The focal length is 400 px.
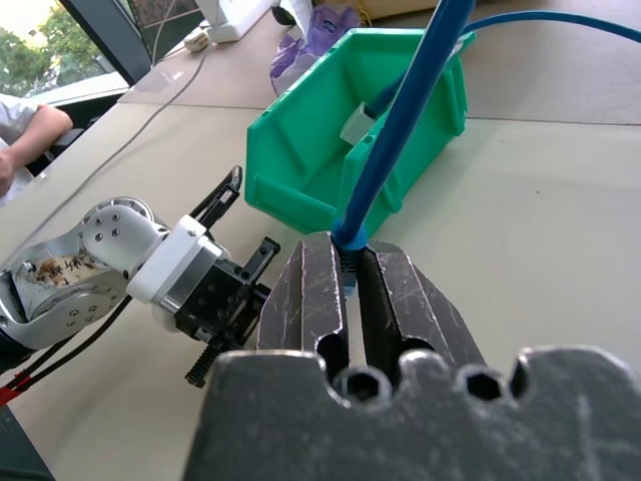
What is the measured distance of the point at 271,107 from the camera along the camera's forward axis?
1.042 feet

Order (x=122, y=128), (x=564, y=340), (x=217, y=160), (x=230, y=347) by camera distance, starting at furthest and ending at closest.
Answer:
(x=122, y=128) → (x=217, y=160) → (x=230, y=347) → (x=564, y=340)

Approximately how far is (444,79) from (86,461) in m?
0.358

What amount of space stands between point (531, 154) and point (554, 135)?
0.022m

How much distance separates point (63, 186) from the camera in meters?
0.598

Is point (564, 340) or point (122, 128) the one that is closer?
point (564, 340)

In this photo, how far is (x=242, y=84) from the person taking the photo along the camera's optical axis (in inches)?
21.85

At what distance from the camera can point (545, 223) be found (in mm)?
234

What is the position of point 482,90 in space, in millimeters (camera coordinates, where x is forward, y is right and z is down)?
(332, 141, -125)

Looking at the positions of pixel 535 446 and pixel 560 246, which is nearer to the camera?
pixel 535 446

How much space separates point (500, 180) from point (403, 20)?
0.914 ft

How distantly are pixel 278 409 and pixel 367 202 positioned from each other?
46mm

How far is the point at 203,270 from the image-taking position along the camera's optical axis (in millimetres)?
232

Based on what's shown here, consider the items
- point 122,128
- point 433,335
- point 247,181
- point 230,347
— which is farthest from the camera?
point 122,128

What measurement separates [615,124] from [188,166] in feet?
1.328

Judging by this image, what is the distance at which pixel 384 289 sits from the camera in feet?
0.241

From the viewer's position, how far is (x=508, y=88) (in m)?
0.318

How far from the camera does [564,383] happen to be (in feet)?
0.152

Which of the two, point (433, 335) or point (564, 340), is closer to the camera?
point (433, 335)

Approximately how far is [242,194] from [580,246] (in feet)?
0.898

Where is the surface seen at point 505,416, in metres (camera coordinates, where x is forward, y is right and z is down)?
(0.043, 0.021, 0.019)

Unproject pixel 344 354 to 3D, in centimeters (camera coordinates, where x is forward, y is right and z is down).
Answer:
(6.5, 0.5, 1.9)

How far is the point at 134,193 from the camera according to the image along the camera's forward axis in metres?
0.487
